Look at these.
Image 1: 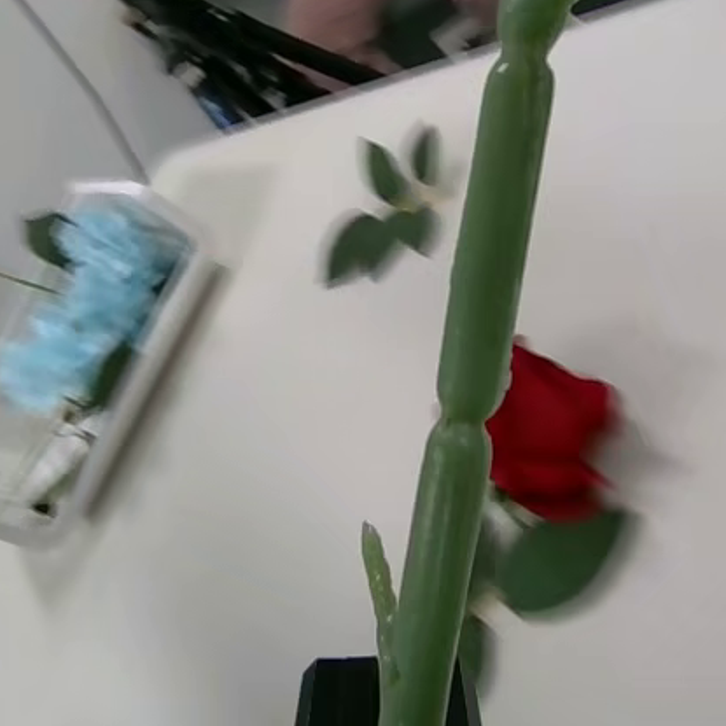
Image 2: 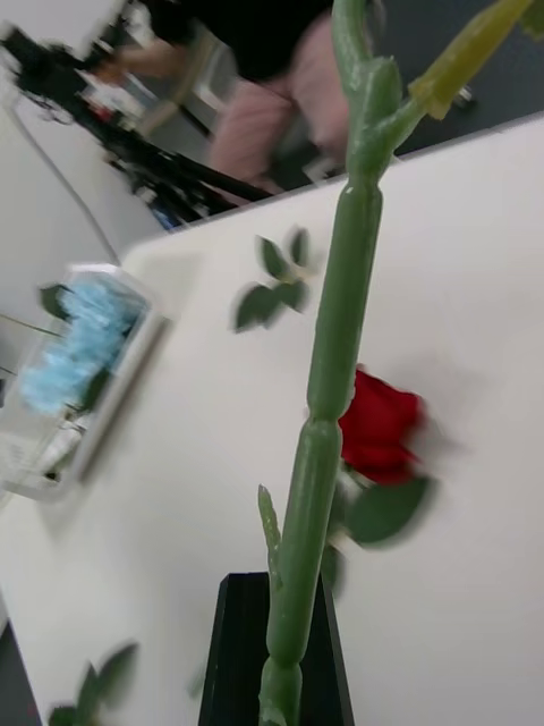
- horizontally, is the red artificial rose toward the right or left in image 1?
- right
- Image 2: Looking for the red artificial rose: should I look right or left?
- right
